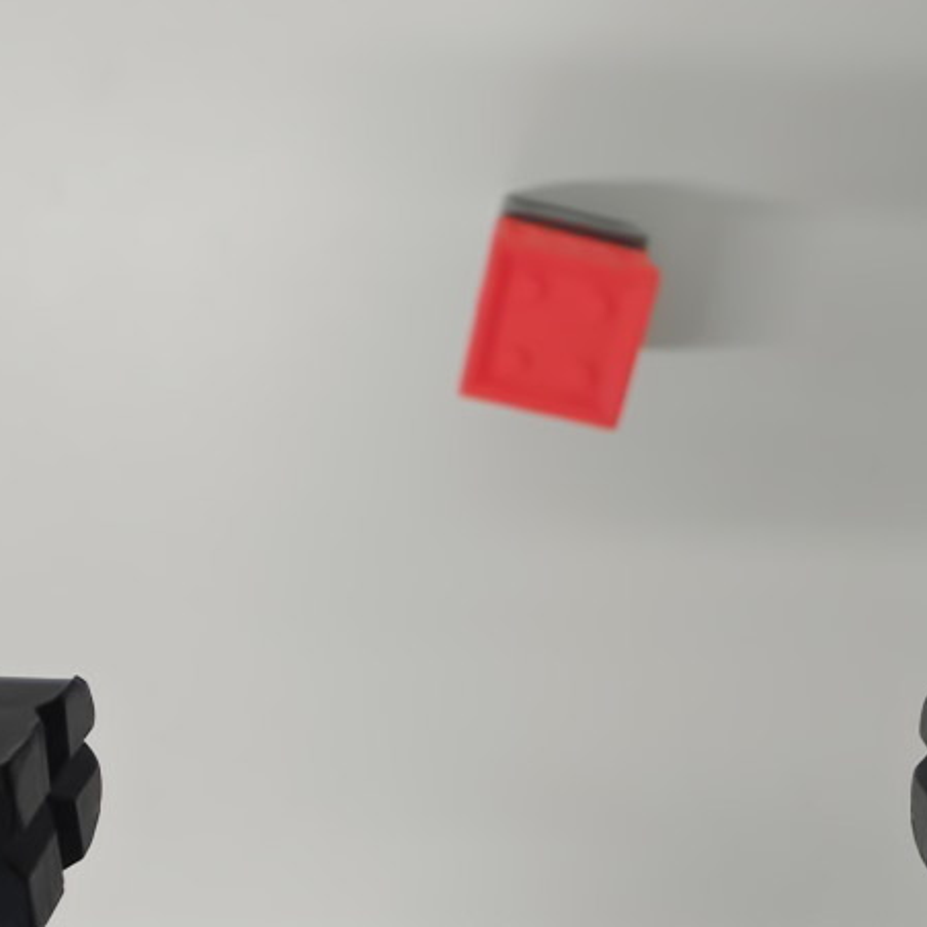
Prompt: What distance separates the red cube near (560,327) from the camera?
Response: 33 centimetres

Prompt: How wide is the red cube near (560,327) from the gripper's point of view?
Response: 6 centimetres

